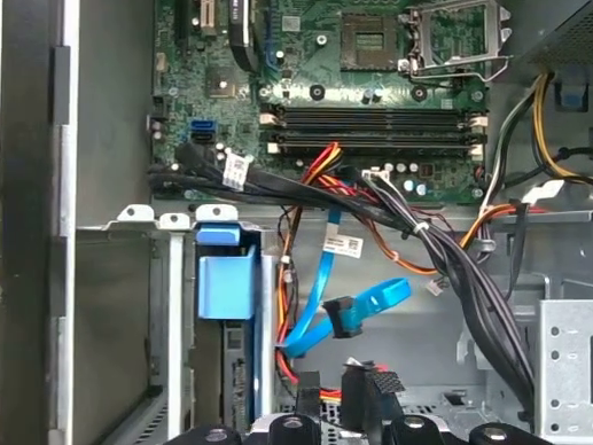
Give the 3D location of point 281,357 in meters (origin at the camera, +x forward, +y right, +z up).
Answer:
(0.258, -0.008, -0.076)

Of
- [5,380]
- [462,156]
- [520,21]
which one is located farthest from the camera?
[462,156]

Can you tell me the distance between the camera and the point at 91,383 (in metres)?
0.245

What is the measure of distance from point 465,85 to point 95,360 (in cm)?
30.2

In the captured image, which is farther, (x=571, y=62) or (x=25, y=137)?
(x=571, y=62)

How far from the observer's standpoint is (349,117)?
32.4 cm

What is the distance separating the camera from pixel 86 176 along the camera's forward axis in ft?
0.755

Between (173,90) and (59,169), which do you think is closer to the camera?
(59,169)

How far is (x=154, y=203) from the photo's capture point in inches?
13.36

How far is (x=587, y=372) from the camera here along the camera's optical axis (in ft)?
0.600

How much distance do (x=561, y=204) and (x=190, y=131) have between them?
25.4 cm

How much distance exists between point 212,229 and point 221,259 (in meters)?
0.014

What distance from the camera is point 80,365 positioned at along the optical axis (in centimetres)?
23.6

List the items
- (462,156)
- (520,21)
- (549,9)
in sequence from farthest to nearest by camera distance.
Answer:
(462,156) → (520,21) → (549,9)

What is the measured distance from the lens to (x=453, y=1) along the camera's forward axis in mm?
310

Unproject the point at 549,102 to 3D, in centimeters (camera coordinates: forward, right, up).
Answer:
(33.5, 19.3, 9.1)

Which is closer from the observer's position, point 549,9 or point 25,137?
point 25,137

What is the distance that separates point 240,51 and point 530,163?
0.227 meters

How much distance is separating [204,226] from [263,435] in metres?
0.100

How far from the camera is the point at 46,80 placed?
17.8 cm

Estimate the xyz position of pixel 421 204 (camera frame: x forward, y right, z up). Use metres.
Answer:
(0.329, 0.091, 0.013)

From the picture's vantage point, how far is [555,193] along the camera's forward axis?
23.9 centimetres

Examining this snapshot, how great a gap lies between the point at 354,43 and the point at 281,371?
0.764 feet
